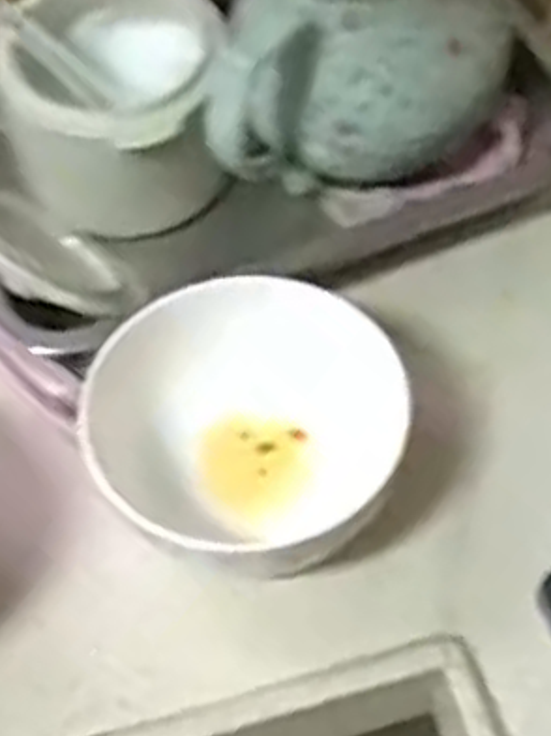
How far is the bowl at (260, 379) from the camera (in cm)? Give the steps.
Opposite edges: (76, 426), (412, 426)
Physical size ≈ 14.5 cm
Apparent size = 412 − 76 = 336 px
Focal length ≈ 1240 px
Distance from the camera = focal length × physical size ÷ apparent size = 1240 × 14.5 ÷ 336 = 53.5 cm
